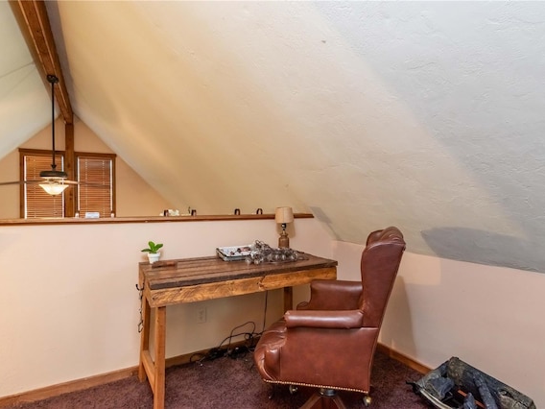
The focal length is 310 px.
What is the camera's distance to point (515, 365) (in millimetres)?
1808

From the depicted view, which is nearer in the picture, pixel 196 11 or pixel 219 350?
pixel 196 11

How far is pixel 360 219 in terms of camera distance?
244cm

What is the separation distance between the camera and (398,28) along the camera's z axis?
1118 mm

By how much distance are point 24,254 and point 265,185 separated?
1.93 metres

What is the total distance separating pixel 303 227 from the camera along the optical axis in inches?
114

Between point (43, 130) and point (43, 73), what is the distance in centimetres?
233

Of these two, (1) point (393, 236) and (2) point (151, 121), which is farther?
(2) point (151, 121)

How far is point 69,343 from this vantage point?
203 cm

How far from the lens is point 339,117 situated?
167 cm

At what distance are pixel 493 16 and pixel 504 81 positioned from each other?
0.75 ft

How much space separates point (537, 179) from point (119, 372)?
2.66 metres

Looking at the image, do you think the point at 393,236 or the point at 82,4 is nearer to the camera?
the point at 393,236

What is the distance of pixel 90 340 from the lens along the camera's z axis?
2088mm

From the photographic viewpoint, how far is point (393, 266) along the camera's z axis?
4.89ft

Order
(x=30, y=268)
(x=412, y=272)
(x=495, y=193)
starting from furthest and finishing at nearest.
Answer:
(x=412, y=272) > (x=30, y=268) > (x=495, y=193)

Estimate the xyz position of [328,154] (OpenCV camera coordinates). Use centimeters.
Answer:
(36, -32, 199)

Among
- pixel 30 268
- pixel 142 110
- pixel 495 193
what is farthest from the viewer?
pixel 142 110

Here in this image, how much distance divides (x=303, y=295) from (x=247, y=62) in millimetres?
2130

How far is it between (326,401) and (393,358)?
108cm

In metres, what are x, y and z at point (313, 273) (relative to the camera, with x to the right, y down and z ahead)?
(0.29, 0.49, 2.21)

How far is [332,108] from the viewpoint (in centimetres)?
164

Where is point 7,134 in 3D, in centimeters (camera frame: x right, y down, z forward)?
(-365, -96, 429)
